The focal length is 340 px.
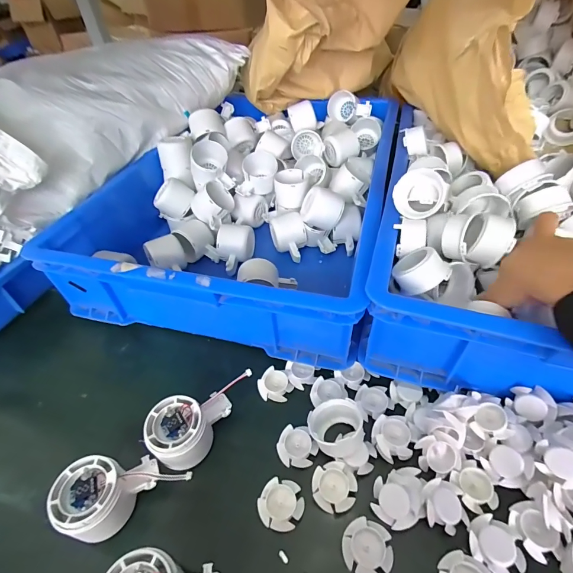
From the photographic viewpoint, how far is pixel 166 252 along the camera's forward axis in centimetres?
51.8

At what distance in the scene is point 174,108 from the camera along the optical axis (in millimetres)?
609

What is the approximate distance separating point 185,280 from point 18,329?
308mm

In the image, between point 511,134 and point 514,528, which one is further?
point 511,134

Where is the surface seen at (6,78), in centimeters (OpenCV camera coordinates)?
(-41.5, -30.9, 50.9)

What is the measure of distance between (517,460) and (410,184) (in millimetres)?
305

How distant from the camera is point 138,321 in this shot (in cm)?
46.9

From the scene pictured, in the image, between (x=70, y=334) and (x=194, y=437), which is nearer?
(x=194, y=437)

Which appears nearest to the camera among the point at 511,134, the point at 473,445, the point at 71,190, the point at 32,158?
the point at 473,445

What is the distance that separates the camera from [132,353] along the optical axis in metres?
0.459

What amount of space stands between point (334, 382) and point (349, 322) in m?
0.095

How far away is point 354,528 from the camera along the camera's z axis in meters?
0.295

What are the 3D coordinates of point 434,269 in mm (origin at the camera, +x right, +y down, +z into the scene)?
(147, -17, 340)

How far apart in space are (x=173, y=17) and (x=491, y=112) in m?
1.525

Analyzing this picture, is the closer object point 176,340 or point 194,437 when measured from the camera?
point 194,437

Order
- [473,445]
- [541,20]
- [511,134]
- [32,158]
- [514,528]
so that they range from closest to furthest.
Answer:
[514,528] < [473,445] < [511,134] < [32,158] < [541,20]

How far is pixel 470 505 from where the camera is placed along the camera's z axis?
1.000 ft

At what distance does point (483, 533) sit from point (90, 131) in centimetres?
68.6

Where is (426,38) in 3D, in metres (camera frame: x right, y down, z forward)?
(0.230, -0.408, 0.563)

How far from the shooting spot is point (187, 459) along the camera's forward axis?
34.4 cm

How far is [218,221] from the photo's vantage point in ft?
1.820

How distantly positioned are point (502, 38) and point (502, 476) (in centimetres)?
44.2

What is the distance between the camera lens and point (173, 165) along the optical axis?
60.9 cm
